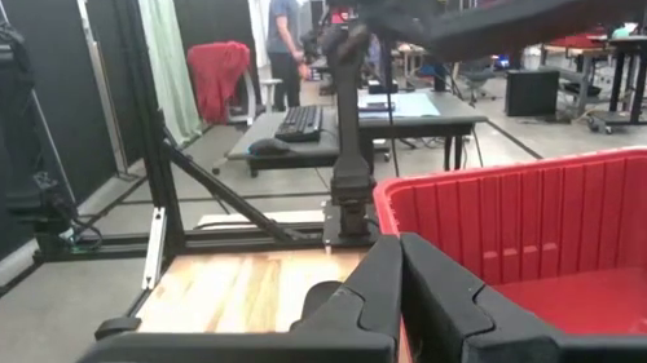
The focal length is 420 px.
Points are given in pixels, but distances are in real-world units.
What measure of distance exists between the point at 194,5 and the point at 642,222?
4858 millimetres

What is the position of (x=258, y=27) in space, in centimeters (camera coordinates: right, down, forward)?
(-72.9, -174.5, 480.8)

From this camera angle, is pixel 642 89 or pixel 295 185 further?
pixel 642 89

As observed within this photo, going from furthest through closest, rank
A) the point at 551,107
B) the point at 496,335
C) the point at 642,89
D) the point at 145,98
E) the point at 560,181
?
the point at 551,107 → the point at 642,89 → the point at 145,98 → the point at 560,181 → the point at 496,335

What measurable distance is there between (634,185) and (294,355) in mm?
723

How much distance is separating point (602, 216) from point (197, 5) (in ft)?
15.834

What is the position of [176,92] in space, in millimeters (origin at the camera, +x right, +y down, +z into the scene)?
(-1386, -852, 4115)

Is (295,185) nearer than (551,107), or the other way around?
(295,185)

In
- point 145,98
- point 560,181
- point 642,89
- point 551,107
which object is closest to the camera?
point 560,181

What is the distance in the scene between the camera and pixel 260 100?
143.58 inches

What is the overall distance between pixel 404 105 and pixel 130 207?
8.357 ft

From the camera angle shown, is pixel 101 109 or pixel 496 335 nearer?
pixel 496 335

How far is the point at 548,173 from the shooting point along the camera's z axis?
589mm

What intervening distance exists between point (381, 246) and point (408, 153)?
4193 millimetres

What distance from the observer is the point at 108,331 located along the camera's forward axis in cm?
65.8

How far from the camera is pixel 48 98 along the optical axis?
3058 mm

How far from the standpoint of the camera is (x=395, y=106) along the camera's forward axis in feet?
4.655

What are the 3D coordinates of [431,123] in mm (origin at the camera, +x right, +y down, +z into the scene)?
(327, -176, 1241)

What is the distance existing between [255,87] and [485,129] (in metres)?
2.658

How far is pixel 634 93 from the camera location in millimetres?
4352

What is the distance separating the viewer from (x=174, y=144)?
0.796 meters

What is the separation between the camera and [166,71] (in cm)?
396.2

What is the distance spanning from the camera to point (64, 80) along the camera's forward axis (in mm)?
3225
